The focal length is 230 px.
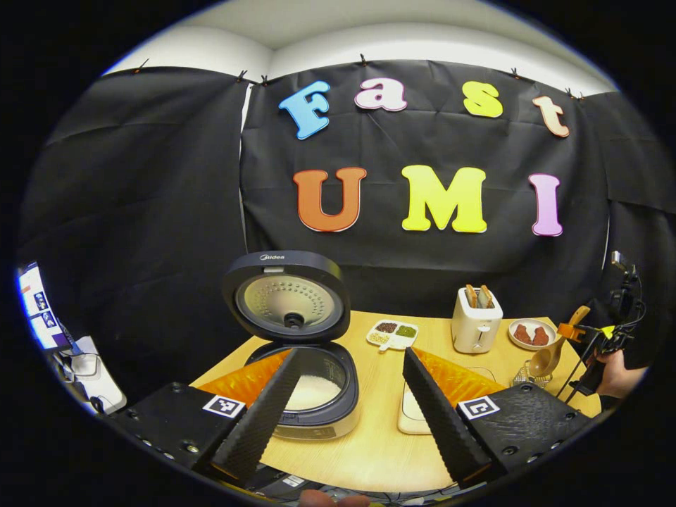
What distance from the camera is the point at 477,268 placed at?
2.541 feet

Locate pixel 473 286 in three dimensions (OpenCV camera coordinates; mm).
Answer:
(551, 157, 790)

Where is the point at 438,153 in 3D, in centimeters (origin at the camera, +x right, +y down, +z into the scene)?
(38.2, -44.8, 73.6)

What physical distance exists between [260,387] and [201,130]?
3.662 feet

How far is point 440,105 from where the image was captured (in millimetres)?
664

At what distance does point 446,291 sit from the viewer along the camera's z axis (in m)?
0.823

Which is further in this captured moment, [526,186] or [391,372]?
[526,186]

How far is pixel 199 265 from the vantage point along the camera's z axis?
0.838m

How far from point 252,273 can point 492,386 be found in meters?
0.330

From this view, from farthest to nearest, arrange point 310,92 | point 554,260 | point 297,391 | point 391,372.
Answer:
point 310,92 → point 554,260 → point 391,372 → point 297,391

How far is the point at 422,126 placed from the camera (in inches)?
28.57

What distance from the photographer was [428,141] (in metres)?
0.736

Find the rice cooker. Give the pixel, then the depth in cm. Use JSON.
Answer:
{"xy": [313, 394], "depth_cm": 37.8}

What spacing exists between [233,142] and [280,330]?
3.331 ft

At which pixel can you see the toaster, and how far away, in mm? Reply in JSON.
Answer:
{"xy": [474, 321], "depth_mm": 475}

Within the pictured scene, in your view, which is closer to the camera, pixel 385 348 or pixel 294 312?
pixel 294 312

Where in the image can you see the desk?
(376, 450)

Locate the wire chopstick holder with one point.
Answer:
[528,376]

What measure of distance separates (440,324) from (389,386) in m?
0.353

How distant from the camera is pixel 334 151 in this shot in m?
0.874

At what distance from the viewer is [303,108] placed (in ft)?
2.829
